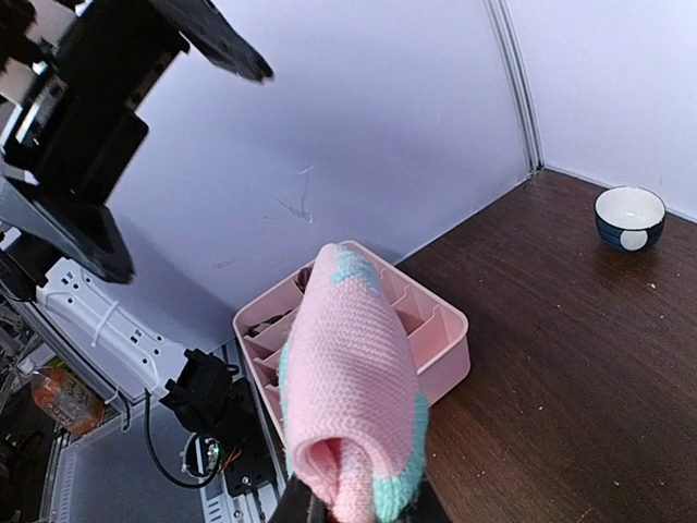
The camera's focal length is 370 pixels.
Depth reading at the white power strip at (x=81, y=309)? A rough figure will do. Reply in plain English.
I'd say 33 centimeters.

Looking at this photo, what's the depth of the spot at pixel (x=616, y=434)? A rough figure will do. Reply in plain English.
Around 28 centimeters.

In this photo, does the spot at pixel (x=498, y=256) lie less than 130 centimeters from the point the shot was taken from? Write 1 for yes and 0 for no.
1

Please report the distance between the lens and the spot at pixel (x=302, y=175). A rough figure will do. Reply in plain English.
Its depth is about 59 centimeters.

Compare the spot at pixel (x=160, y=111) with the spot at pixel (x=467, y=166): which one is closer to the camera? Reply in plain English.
The spot at pixel (x=160, y=111), by the look of it.

